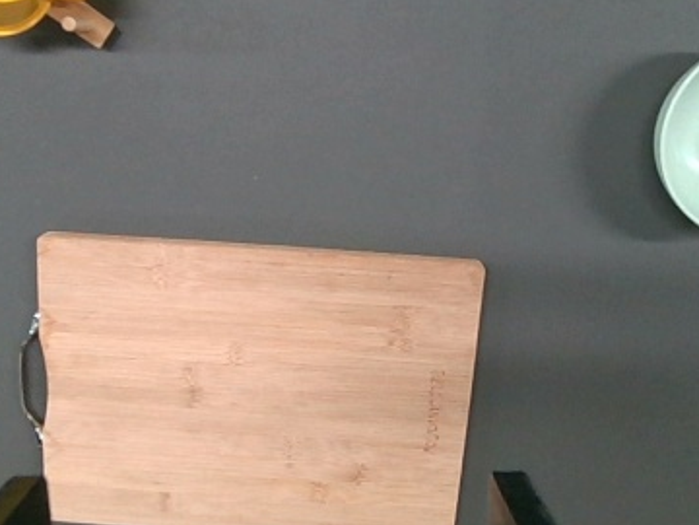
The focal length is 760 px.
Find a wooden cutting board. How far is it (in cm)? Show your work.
Location: (243, 389)
Endpoints: (47, 376), (469, 405)
Size in pixels = √((469 − 47)² + (405 − 376)²) = 423 px
Real size ≈ 32.6 cm
Distance = focal length × real size / size in pixels = 760 × 32.6 / 423 = 58.6 cm
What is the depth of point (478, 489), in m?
0.60
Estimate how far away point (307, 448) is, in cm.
58.8
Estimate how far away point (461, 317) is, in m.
0.56
